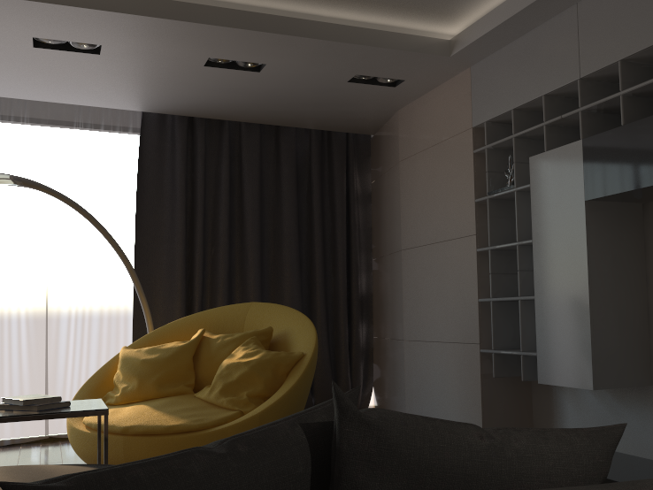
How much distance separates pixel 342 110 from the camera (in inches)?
241

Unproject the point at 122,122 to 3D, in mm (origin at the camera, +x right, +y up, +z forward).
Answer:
(-1657, 1006, 6649)

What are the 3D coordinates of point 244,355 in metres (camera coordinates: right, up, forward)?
(-0.46, -0.62, 4.48)

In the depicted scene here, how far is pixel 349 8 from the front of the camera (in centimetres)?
457

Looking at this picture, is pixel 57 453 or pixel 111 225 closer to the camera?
pixel 57 453

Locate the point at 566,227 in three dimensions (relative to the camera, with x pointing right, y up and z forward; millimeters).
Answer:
(1266, 92, 3998)

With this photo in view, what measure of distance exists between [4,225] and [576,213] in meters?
4.34

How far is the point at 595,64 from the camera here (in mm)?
3786

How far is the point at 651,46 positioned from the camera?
3.42 meters

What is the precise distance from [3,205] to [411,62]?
3.32 m

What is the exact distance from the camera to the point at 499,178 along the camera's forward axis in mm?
4814

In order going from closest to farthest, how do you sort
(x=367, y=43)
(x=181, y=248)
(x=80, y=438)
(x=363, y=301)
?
(x=80, y=438)
(x=367, y=43)
(x=181, y=248)
(x=363, y=301)

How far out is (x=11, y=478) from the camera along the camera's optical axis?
2484mm

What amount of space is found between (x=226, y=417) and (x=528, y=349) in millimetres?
1726

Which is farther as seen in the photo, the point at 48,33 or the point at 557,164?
the point at 48,33

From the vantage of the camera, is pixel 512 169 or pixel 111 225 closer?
pixel 512 169

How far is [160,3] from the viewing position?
4.28 m

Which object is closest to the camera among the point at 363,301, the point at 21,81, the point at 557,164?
the point at 557,164

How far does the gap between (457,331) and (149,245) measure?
258 cm

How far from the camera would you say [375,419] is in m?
1.03

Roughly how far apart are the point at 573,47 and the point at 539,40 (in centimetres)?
34

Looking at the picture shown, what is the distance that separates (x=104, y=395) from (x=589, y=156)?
124 inches

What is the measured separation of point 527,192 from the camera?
14.8ft
